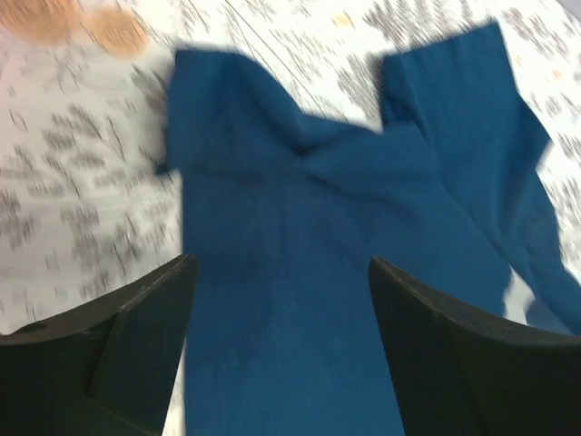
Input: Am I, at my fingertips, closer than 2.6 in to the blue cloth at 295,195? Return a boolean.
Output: false
